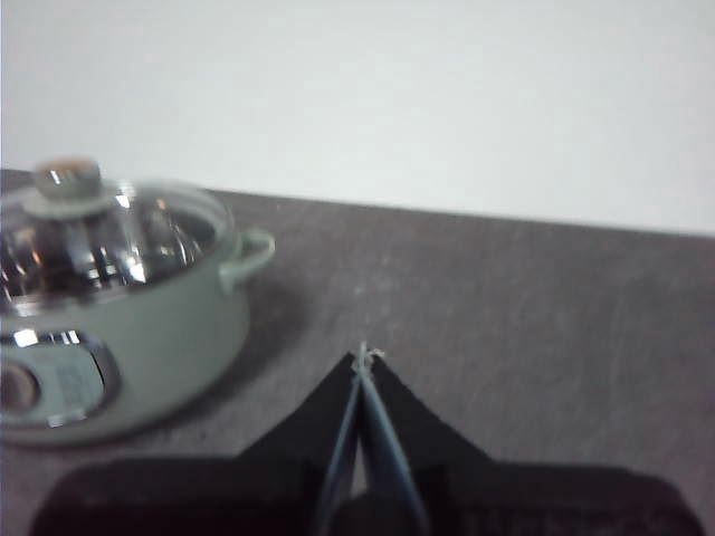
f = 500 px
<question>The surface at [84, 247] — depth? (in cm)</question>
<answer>46.0 cm</answer>
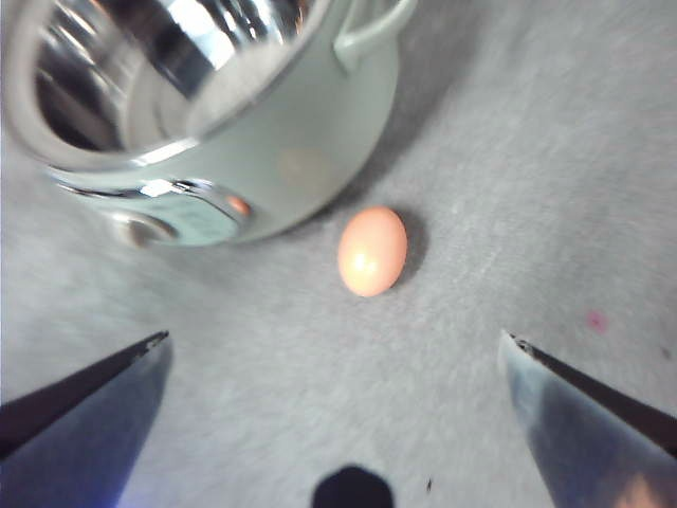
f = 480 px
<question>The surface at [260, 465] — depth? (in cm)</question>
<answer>30.8 cm</answer>
